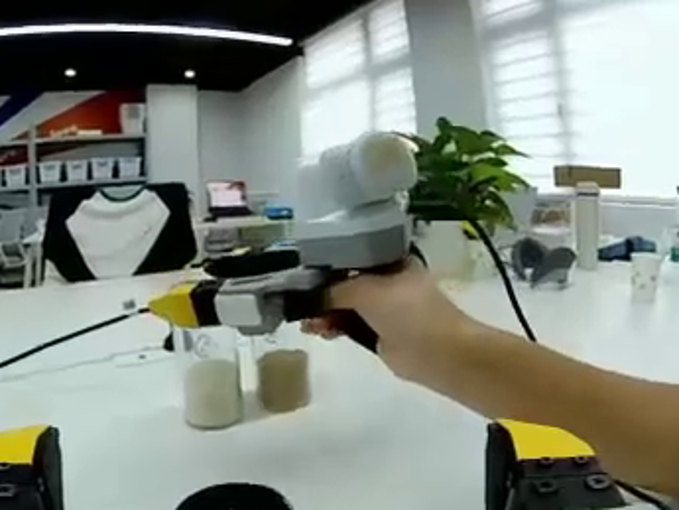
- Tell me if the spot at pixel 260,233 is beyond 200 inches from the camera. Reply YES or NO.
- NO.
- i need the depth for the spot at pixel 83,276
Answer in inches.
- 39.4 inches.
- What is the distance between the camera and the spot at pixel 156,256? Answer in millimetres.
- 1076 millimetres.
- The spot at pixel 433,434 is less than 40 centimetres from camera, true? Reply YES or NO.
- YES.
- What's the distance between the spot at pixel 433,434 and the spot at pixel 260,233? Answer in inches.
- 116.8 inches.
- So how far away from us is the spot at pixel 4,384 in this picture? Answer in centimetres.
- 33.3 centimetres.
